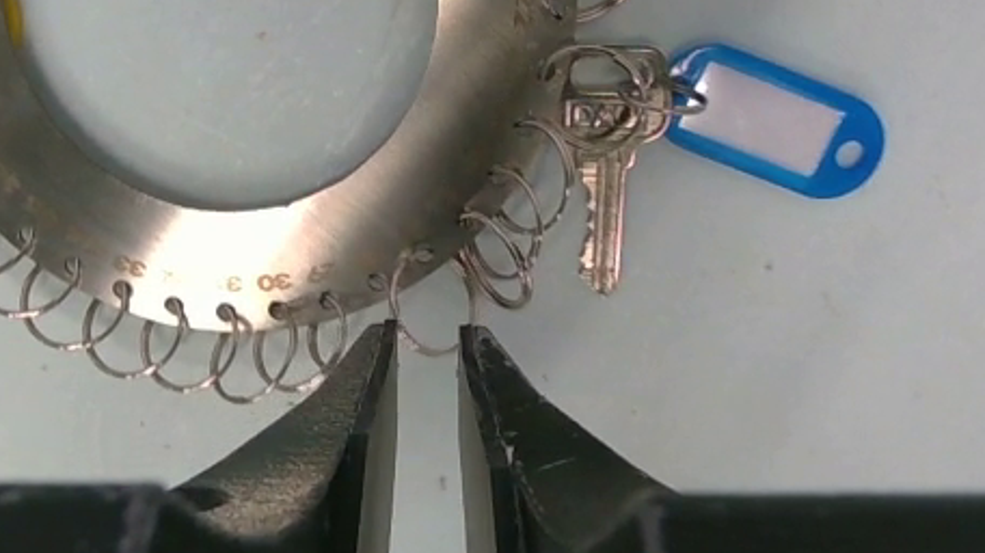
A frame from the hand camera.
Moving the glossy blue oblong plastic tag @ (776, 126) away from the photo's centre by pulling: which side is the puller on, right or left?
right
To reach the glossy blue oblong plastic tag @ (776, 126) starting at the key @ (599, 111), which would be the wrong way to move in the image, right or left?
left
